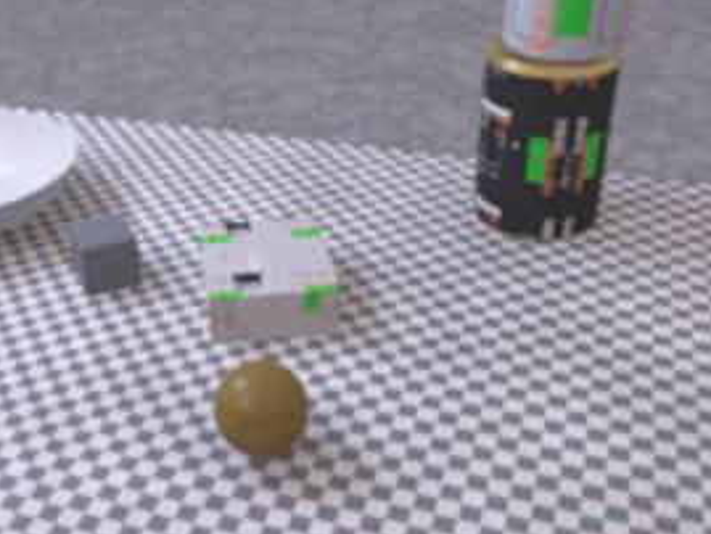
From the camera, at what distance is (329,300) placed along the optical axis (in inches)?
19.96

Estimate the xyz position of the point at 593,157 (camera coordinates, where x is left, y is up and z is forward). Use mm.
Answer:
(-133, 64, 580)

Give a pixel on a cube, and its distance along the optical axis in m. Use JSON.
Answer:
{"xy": [107, 255], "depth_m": 0.532}

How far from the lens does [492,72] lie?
56.8 cm

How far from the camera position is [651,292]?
1.848 ft

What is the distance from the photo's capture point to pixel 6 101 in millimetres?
2514

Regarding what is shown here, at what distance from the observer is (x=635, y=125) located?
240.8 centimetres

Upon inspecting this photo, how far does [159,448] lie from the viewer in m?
0.442

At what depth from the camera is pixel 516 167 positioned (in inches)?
22.85

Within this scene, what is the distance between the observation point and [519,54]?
562mm
